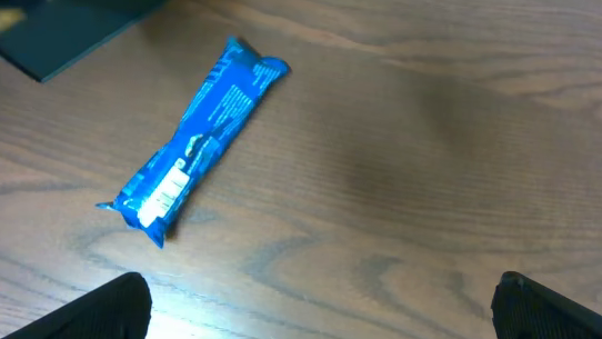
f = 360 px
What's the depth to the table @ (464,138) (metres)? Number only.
0.335
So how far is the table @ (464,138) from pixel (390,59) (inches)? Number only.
4.1
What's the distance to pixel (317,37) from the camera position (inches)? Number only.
13.8
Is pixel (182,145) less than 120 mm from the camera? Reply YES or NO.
NO
